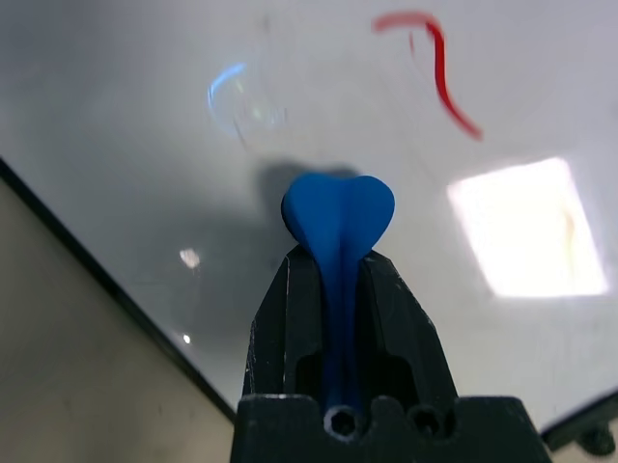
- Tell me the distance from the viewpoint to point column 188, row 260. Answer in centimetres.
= 12.9
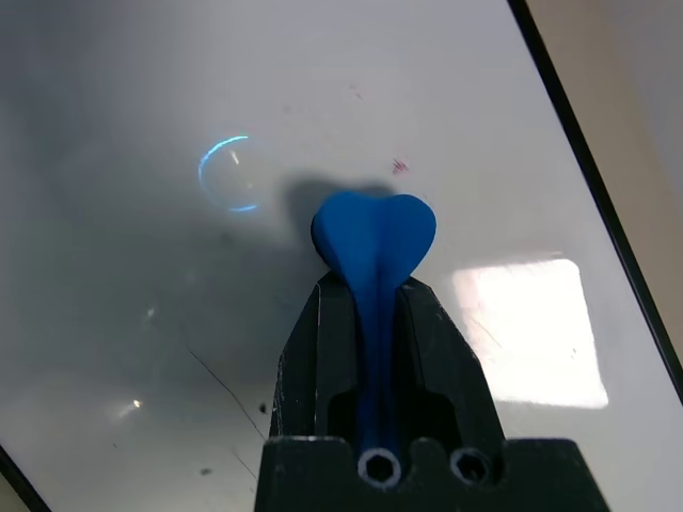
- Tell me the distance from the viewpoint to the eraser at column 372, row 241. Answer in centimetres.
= 10.8
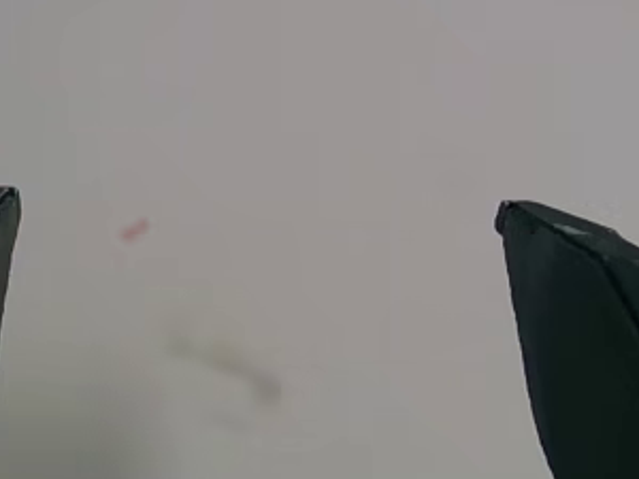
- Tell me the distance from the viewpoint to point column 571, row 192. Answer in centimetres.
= 26.3
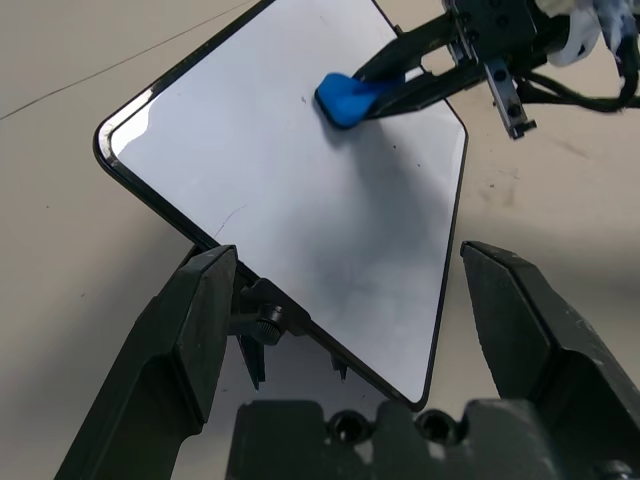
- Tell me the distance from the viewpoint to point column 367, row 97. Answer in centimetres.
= 23.5
